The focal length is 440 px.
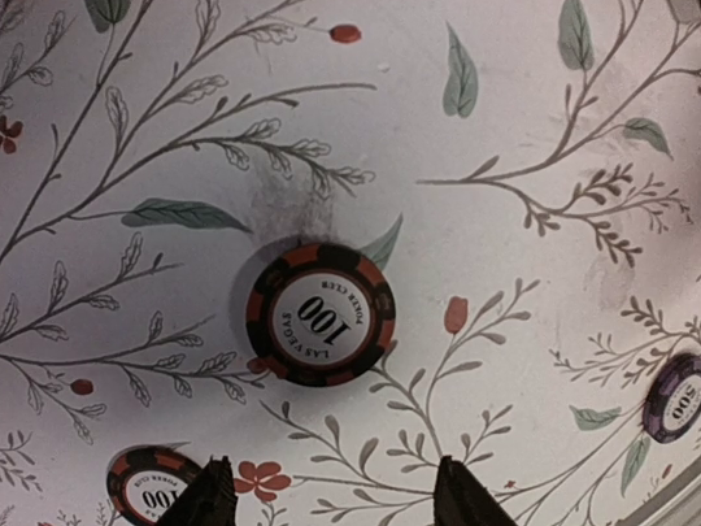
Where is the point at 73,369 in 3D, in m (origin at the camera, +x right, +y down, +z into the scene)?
(-0.085, 0.033, 0.115)

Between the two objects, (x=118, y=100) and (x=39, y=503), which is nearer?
(x=118, y=100)

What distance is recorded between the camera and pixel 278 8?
0.336 feet

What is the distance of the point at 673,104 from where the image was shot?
123mm

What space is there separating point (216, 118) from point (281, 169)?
2.2 centimetres

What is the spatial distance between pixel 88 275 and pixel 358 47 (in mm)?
98

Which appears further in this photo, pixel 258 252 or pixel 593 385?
pixel 593 385

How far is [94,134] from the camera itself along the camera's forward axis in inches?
4.03

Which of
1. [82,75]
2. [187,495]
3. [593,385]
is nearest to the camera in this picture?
[187,495]

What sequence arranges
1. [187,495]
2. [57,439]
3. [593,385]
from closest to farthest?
1. [187,495]
2. [57,439]
3. [593,385]

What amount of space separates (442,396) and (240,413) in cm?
6.2

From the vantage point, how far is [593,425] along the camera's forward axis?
0.146 m

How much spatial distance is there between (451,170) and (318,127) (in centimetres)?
3.8

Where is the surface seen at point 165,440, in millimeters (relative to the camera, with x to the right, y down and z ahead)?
(-58, 57, 124)

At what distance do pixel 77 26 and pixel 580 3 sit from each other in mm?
152

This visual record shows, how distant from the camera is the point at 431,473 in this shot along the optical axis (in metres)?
0.139

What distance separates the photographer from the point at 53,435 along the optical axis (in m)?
0.119

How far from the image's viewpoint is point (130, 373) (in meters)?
0.118

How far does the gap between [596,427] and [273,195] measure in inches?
5.75

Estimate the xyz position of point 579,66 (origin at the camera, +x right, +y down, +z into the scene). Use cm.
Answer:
(7.2, -6.1, 11.6)

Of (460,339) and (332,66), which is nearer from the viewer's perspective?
(332,66)

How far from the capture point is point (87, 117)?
0.101 m

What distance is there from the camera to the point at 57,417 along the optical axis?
117mm
